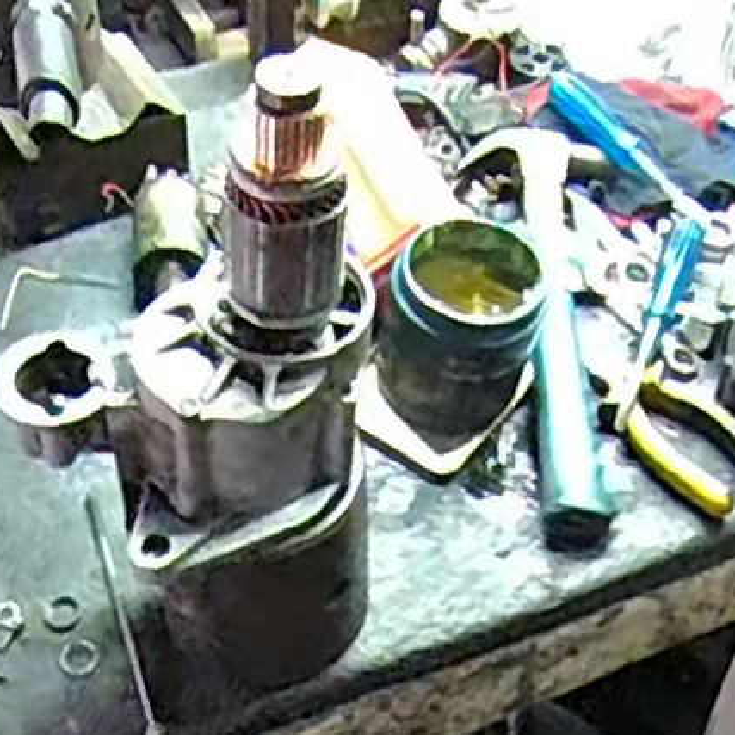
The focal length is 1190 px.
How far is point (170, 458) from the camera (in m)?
0.525
